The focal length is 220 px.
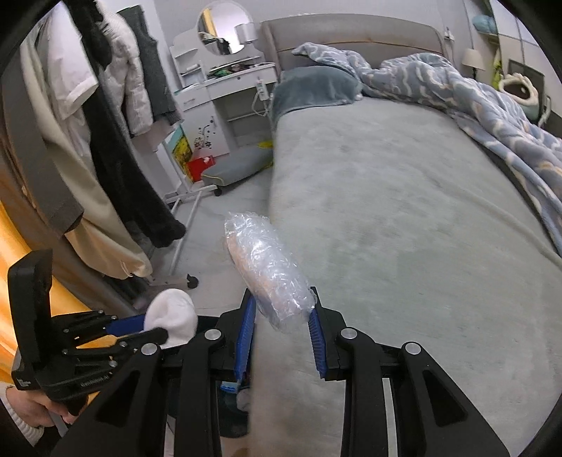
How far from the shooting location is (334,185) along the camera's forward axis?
0.323m

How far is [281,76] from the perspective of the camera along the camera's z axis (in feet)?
3.450

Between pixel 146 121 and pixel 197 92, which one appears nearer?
pixel 146 121

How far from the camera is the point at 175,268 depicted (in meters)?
0.889

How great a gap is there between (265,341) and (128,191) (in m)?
0.496

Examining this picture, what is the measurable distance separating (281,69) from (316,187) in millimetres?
1377

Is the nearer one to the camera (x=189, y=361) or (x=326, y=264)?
(x=189, y=361)

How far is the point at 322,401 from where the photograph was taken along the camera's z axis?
12.9 cm

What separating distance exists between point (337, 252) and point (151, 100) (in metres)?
0.985

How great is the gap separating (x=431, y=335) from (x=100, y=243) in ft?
2.164

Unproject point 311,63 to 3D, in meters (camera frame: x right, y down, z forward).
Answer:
(0.194, -1.058, 0.991)

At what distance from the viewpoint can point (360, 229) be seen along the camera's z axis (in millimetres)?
247

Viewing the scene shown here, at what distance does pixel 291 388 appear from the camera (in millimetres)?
147

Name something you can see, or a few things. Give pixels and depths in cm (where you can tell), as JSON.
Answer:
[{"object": "cushioned stool", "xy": [234, 168], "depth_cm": 124.6}, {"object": "blue duvet", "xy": [491, 105]}, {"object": "white dressing table", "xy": [232, 85], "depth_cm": 117.2}, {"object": "grey-green sheet", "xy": [403, 210], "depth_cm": 25.0}, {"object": "wheeled rack", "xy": [195, 219], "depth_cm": 113.7}]

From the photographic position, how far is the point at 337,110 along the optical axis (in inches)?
25.32

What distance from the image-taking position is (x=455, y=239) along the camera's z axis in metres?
0.195

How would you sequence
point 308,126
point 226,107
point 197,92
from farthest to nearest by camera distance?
point 226,107, point 197,92, point 308,126

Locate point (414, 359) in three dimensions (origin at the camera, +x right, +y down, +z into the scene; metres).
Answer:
(0.047, 0.043, 0.056)
